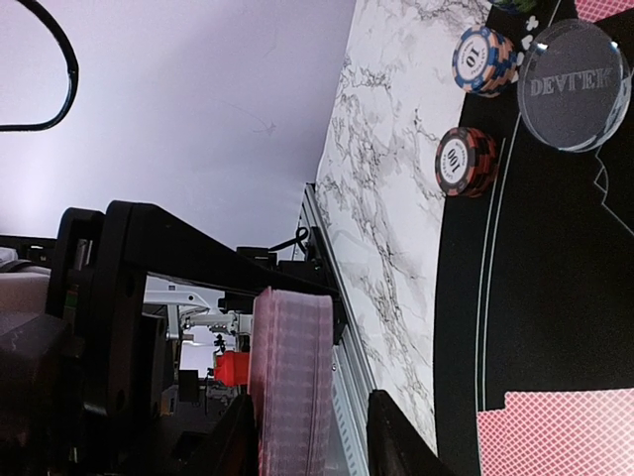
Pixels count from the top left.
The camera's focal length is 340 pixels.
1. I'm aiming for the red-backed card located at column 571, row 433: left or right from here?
right
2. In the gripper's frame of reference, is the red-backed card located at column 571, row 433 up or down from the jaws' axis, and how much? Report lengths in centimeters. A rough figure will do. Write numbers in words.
down three centimetres
